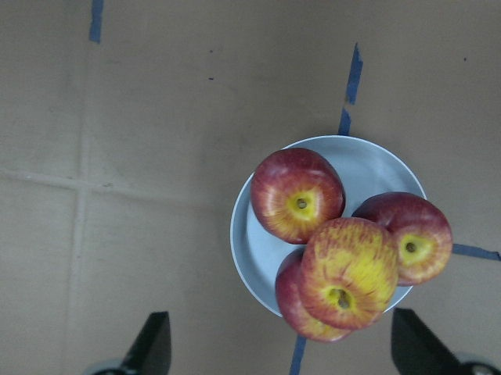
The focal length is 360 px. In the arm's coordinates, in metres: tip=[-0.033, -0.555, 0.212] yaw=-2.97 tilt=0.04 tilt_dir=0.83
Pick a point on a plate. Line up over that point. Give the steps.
Plate: at (369, 171)
Spot straight below the gripper: (271, 223)
Offset right in the image ≈ 0.092 m
Offset up in the image ≈ 0.050 m
Image right, in the arm's axes = (cos(yaw), sin(yaw)) = (cos(-2.97), sin(-2.97)) = (-0.985, -0.171)
Image up, in the arm's axes = (-sin(yaw), cos(yaw)) = (0.171, -0.985)
Move = offset right × image right + offset up × image up = 0.092 × (-0.985, -0.171) + 0.050 × (0.171, -0.985) = (-0.082, -0.065) m
Goal = tip + move = (-0.033, -0.555) + (-0.082, -0.065) = (-0.115, -0.620) m
Distance to move = √((-0.082)² + (-0.065)²) = 0.105 m
Lined up before moving (within 0.02 m)? 0.105 ≥ 0.02, so no
